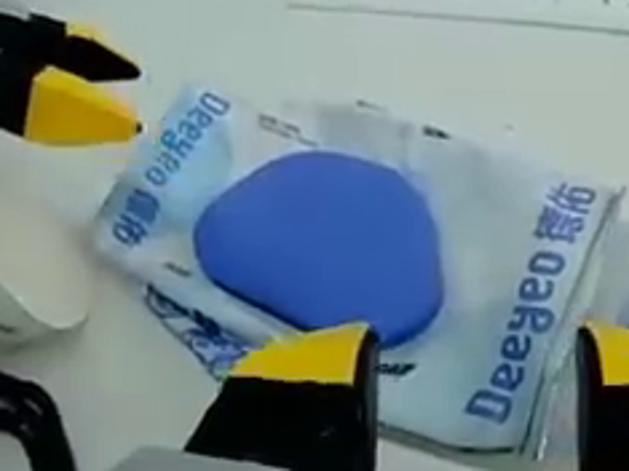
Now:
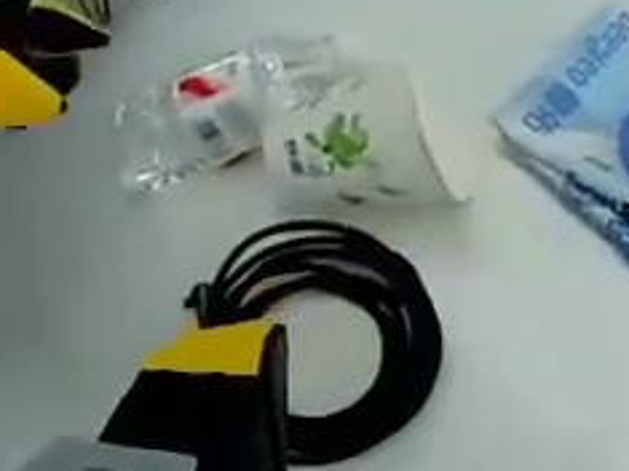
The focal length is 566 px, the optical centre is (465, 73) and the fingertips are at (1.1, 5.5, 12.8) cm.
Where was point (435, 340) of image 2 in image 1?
out of view
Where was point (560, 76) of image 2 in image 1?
[140, 179]
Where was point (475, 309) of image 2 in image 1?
[93, 435]
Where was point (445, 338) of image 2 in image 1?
[77, 468]
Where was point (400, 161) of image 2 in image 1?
out of view
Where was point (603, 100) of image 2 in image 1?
[184, 196]
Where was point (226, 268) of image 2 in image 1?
out of view
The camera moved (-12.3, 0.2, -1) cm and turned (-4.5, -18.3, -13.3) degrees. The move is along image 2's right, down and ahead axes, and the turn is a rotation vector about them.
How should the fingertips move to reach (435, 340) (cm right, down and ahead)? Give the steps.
Match in image 1: out of view, so can't triangulate
Depth: about 20.2 cm
Right of the camera: about -1.2 cm
Down from the camera: about 10.4 cm
From the fingertips = (right, down, depth) - fingertips = (-1.2, 10.4, 20.2) - (1.1, 5.5, 12.8) = (-2.3, 4.9, 7.4) cm
Between the fingers? no
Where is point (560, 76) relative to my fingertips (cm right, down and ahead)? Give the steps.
Match in image 1: (140, 179)
Lens distortion: too large to triangulate
Depth: about 27.4 cm
Right of the camera = (x - centre x) * depth / focal length = (560 - 465) * 27.4 / 566 = 4.6 cm
Down from the camera = (y - centre y) * depth / focal length = (76 - 73) * 27.4 / 566 = 0.1 cm
From the fingertips = (right, down, depth) - fingertips = (4.6, 0.1, 27.4) - (1.1, 5.5, 12.8) = (3.5, -5.4, 14.6) cm
Between the fingers? no
